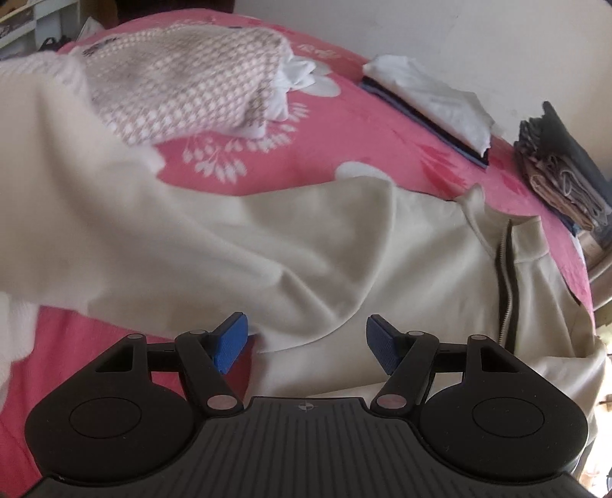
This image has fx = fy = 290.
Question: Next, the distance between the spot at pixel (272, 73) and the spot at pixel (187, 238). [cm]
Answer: I'd say 22.7 cm.

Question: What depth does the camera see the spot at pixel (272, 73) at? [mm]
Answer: Depth: 284 mm.

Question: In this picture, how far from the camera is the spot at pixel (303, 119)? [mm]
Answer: That's 359 mm.

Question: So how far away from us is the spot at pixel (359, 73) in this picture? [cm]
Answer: Around 51.5 cm.

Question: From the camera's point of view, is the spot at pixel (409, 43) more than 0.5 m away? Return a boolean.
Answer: True

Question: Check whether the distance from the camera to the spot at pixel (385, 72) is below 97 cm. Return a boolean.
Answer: True

